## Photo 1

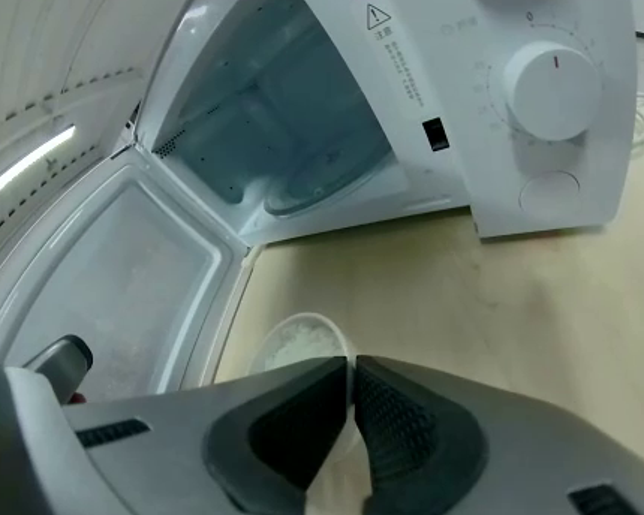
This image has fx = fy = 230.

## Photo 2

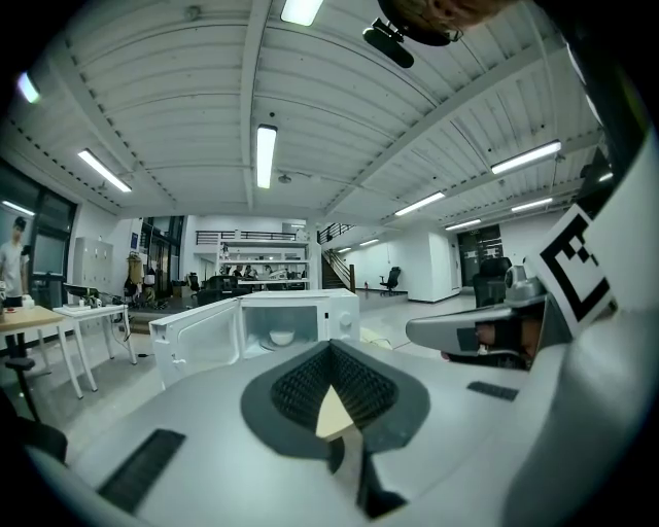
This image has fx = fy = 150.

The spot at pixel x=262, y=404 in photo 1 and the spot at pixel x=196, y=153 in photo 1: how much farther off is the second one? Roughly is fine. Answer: about 248 mm
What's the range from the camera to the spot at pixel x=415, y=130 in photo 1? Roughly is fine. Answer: about 125 mm
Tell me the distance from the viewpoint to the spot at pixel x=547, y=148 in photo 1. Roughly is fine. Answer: about 67 mm
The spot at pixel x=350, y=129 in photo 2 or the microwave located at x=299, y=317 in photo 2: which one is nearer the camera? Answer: the microwave located at x=299, y=317 in photo 2
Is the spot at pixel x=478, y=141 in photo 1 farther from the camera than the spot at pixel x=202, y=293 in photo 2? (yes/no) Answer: no
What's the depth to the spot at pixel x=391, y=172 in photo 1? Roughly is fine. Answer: about 198 mm
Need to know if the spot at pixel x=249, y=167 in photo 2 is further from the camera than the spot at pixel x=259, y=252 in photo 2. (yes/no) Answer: no
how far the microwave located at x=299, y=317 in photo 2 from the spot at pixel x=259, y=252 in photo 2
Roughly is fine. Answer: about 2913 mm
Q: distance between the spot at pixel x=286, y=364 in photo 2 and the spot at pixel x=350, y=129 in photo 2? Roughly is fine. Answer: about 2434 mm
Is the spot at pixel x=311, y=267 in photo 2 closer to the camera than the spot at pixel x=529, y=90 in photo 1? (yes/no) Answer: no
